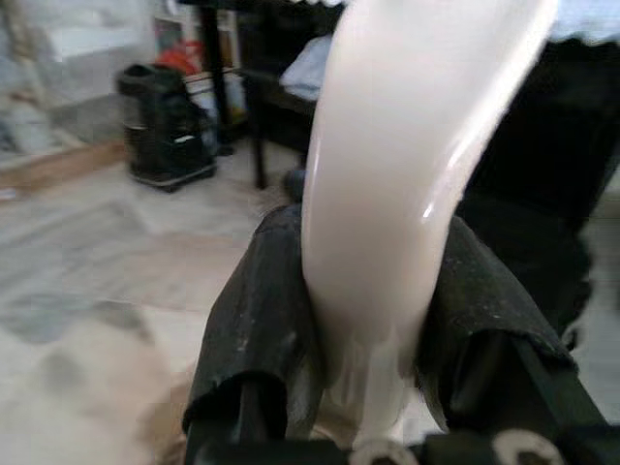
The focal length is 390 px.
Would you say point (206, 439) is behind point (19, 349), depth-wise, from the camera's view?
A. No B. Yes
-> A.
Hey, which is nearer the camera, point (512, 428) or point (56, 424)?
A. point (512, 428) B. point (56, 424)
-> A.
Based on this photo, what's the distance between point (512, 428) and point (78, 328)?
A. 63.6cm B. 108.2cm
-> B.
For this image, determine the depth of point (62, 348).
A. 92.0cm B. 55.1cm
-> A.
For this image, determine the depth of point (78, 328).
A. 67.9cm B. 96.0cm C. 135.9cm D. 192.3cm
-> B.
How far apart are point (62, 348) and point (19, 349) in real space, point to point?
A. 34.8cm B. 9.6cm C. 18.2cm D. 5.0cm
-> B.
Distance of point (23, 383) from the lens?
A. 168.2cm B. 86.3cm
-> B.
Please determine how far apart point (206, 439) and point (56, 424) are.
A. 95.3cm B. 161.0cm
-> A.
